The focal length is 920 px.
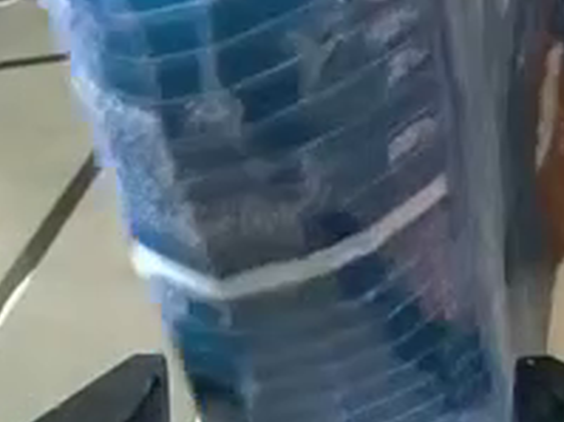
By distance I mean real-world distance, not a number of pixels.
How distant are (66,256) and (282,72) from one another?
6.703ft

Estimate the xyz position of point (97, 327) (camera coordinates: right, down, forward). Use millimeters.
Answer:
(-369, 233, 1824)

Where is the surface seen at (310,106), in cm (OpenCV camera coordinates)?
(0.3, -1.0, 8.5)

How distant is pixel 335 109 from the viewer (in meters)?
0.086

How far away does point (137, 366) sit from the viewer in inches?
3.93

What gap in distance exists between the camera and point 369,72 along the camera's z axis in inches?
3.40

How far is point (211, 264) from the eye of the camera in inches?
3.58

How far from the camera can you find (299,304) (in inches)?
3.65

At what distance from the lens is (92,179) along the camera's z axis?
233.3cm

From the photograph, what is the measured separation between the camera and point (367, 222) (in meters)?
0.091

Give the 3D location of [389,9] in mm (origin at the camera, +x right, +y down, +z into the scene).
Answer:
(10, -19, 86)

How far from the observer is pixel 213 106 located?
0.273 feet

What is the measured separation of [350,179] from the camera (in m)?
0.089
